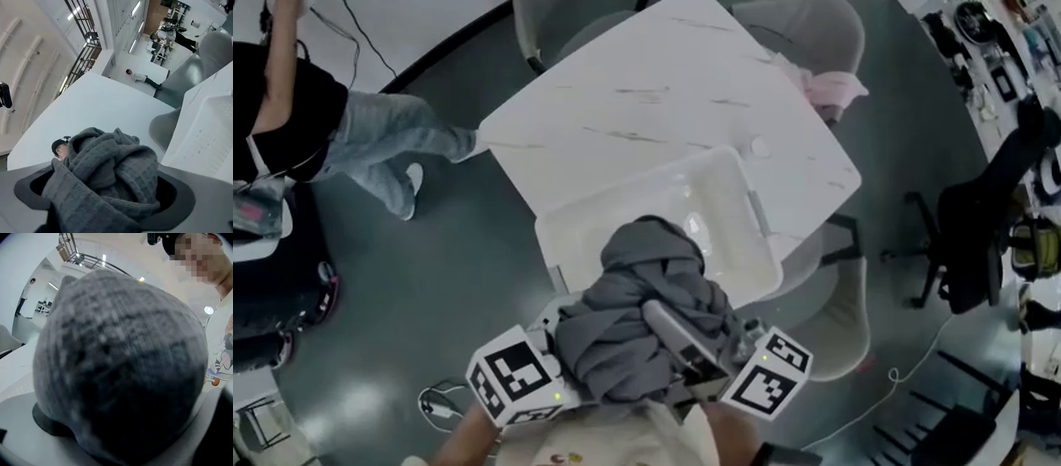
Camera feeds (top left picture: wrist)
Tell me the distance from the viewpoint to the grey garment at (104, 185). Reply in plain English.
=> The depth is 0.2 ft.
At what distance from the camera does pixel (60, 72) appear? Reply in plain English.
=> It's about 14.8 ft away.
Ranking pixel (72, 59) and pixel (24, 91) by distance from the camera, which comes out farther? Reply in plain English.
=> Probably pixel (72, 59).
